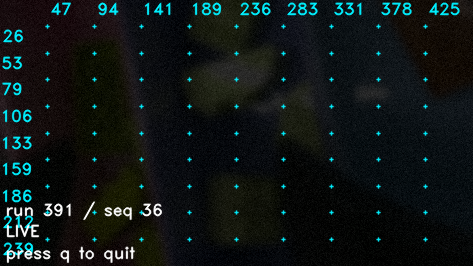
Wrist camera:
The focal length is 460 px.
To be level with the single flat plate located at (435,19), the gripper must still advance 7 cm.
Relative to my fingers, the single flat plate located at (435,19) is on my right.
